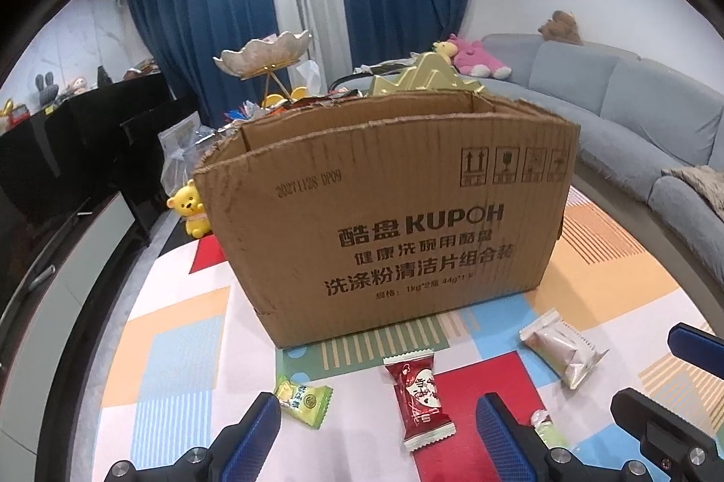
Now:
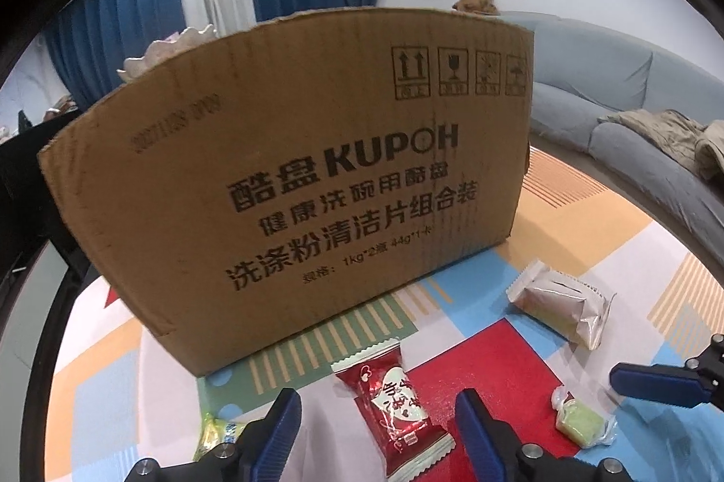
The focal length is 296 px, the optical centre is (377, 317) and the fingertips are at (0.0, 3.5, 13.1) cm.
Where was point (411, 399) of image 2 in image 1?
[432, 392]
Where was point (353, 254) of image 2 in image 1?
[413, 285]
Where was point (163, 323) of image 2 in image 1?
[268, 307]
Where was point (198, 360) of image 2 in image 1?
[284, 336]
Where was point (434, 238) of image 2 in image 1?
[475, 281]
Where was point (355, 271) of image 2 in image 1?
[413, 296]
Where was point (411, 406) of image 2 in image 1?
[431, 397]
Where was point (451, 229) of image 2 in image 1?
[489, 277]
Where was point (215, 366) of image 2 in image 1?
[296, 343]
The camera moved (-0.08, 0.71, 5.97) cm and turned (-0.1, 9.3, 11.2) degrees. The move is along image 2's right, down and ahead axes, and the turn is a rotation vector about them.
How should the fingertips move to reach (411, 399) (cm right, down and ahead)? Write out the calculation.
Same point in image 1: (432, 392)
Lens distortion: small
Without the rotation = (432, 392) rotated by (0.1, -9.3, -11.2) degrees = (397, 383)
Parallax in y = 383 - 399 = -16 px
Pixels from centre = 383 - 317 = 66 px
Depth = (focal length · move down - pixels from centre · move ahead) / parallax = (296 · 0.71 - 66 · 5.97) / (-16) = (210.16 - 394.02) / (-16) = -183.86 / (-16) = 11.5 cm
Right of the camera = (x - centre x) · depth / focal length = (411 - 377) · 11.5 / 296 = 1.3 cm
Down from the camera = (y - centre y) · depth / focal length = (399 - 317) · 11.5 / 296 = 3.2 cm
Offset = (right, down, depth) - fingertips = (1.3, 3.2, 11.5) - (0.0, 3.5, 13.1) = (1.3, -0.3, -1.6) cm
Between the fingers? yes
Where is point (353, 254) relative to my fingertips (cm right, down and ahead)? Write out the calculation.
Same point in image 1: (413, 285)
Lens distortion: small
Without the rotation = (413, 285) rotated by (0.1, -9.3, -11.2) degrees = (358, 283)
Parallax in y = 283 - 254 = 29 px
Pixels from centre = 283 - 317 = -34 px
Depth = (focal length · move down - pixels from centre · move ahead) / parallax = (296 · 0.71 - (-34) · 5.97) / 29 = (210.16 - (-202.98)) / 29 = 413.14 / 29 = 14.2 cm
Right of the camera = (x - centre x) · depth / focal length = (353 - 377) · 14.2 / 296 = -1.2 cm
Down from the camera = (y - centre y) · depth / focal length = (254 - 317) · 14.2 / 296 = -3.0 cm
Offset = (right, down, depth) - fingertips = (-1.2, -3.0, 14.2) - (0.0, 3.5, 13.1) = (-1.2, -6.5, 1.1) cm
Between the fingers? no
